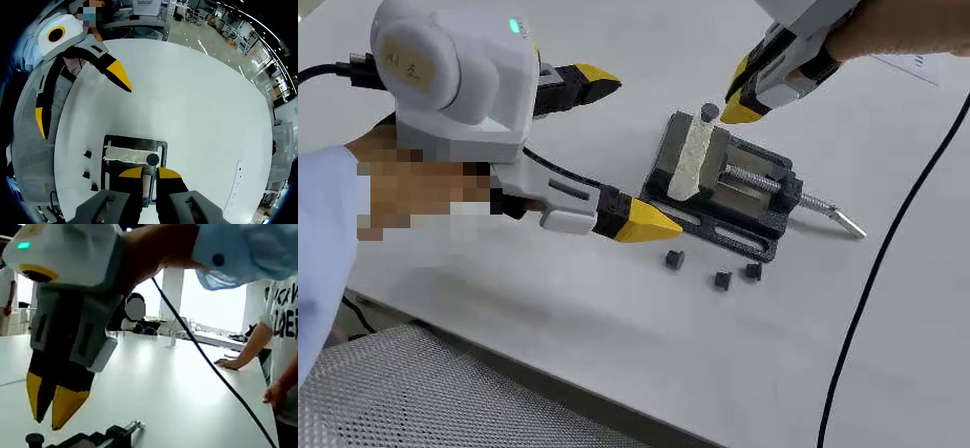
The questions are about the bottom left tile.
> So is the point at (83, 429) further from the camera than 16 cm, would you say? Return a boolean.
True
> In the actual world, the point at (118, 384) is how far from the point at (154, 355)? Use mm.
507 mm
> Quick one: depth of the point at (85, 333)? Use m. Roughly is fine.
0.19 m
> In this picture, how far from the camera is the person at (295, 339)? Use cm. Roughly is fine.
69 cm
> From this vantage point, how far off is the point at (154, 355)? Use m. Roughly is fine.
1.08 m
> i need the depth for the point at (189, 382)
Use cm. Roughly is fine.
72 cm
